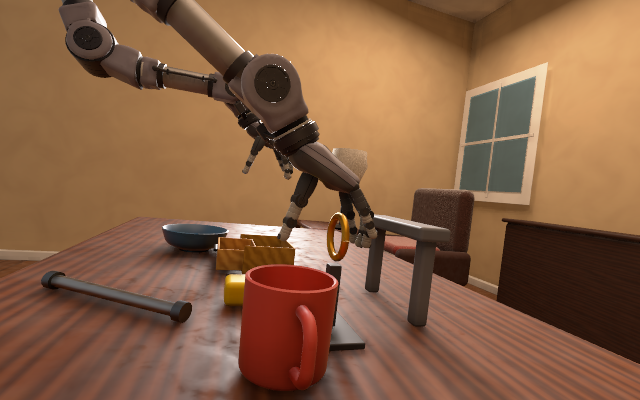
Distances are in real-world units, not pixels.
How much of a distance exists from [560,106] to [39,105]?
510.4 cm

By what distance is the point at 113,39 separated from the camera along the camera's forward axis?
692mm

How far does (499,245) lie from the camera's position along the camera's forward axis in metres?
3.674

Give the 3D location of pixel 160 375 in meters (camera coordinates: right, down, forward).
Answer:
(-0.139, 0.152, 0.271)

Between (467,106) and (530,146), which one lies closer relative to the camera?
(530,146)

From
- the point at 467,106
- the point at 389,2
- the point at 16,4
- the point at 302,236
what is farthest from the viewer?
the point at 467,106

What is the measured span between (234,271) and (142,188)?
3.178m

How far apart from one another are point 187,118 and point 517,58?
3856mm

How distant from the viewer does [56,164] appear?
119.92 inches

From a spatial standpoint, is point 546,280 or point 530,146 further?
point 530,146

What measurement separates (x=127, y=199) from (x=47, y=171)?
0.728 meters

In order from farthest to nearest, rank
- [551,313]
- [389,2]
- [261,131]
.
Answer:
[389,2] → [551,313] → [261,131]

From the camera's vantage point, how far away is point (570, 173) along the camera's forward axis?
3.004m

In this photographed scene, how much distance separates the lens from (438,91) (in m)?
4.302

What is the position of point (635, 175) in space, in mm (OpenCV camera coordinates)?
(2555, -198, 2531)

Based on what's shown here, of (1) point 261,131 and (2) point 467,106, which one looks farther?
(2) point 467,106

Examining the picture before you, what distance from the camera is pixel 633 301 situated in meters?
2.132

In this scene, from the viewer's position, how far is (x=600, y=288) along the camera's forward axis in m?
2.319

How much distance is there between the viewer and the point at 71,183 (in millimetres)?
3092

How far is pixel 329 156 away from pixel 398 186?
3.936 meters

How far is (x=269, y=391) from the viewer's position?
0.875 feet

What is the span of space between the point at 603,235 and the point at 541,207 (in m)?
0.970

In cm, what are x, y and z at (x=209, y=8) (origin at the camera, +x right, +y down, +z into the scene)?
(-119.1, -206.5, 337.1)
